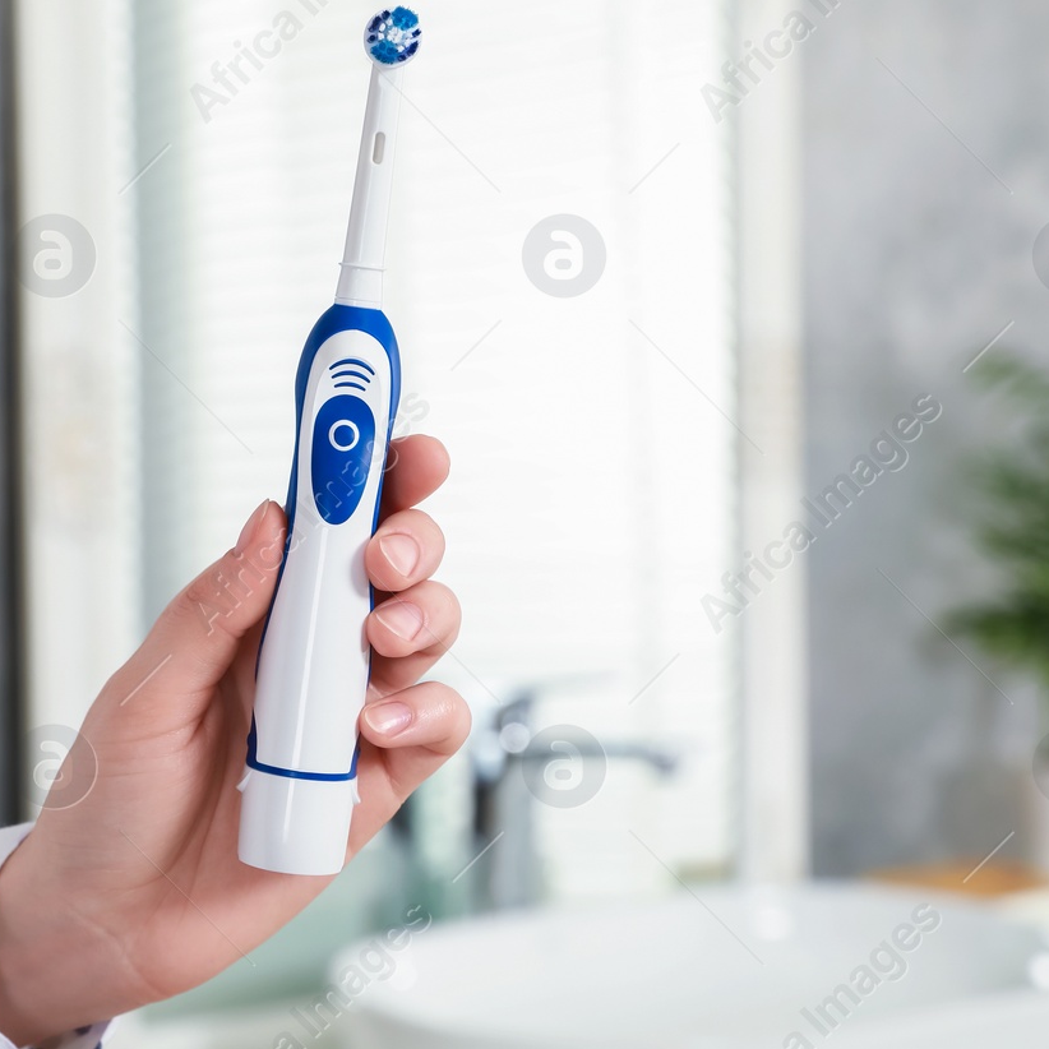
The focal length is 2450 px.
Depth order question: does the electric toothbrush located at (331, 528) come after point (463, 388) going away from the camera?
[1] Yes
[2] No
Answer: 2
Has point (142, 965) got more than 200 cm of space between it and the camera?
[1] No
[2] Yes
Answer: 1
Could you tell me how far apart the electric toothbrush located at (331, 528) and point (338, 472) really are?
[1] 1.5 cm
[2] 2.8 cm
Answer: 1
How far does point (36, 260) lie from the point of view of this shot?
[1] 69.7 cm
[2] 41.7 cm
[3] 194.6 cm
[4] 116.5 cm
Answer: 4
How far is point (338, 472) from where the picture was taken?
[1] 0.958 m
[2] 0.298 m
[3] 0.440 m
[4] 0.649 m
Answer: 4
